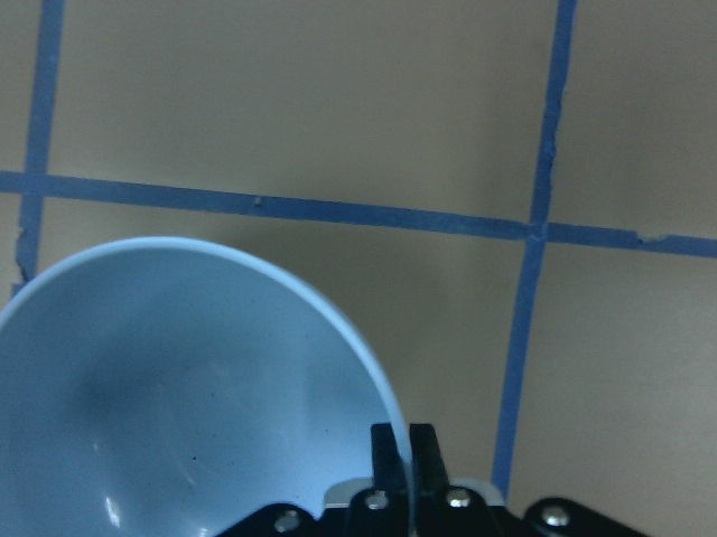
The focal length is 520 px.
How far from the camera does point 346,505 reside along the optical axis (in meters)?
0.115

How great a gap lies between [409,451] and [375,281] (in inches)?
4.97

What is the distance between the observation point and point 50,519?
6.89 inches

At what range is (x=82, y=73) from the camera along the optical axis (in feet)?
0.766

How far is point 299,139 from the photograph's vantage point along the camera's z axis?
24.7 cm

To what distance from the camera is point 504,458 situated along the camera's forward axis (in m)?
0.274

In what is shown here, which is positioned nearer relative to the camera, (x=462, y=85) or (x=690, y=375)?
(x=462, y=85)

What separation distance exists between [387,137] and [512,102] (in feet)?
0.210

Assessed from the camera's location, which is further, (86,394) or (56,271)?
(86,394)

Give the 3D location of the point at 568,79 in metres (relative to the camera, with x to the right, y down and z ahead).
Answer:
(0.098, -0.092, 0.257)

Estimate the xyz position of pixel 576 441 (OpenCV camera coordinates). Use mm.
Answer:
(111, 93, 279)

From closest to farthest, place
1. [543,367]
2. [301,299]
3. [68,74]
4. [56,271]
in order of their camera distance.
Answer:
[56,271] < [301,299] < [68,74] < [543,367]

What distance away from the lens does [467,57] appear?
0.250 meters

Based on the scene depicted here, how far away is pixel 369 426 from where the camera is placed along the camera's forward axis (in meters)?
0.188

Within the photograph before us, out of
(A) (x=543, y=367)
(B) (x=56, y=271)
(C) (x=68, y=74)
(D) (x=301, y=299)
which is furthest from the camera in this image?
(A) (x=543, y=367)

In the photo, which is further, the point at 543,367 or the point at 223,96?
the point at 543,367

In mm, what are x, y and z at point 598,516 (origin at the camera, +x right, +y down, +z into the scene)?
(46, 50, 105)

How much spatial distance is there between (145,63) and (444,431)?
228 mm

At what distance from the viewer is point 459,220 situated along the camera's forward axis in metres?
0.259

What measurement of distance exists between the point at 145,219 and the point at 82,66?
0.073 m

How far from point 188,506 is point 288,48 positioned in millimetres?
200

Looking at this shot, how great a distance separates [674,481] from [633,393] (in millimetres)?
59

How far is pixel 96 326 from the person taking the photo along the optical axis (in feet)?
0.588
